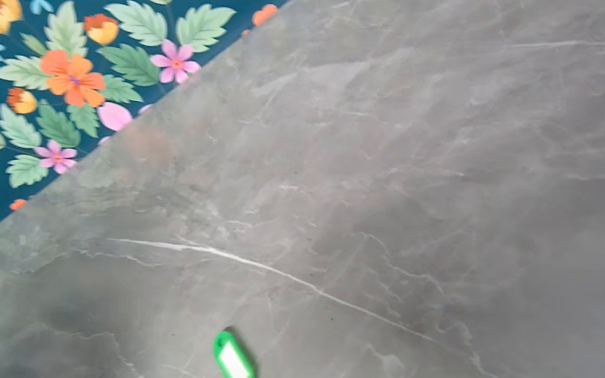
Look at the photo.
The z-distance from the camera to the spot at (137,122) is 0.49 m.
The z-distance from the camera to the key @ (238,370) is 0.24 m.
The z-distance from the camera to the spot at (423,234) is 0.24 m.
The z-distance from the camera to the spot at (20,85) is 0.46 m.
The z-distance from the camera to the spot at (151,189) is 0.40 m.
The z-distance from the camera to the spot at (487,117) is 0.26 m.
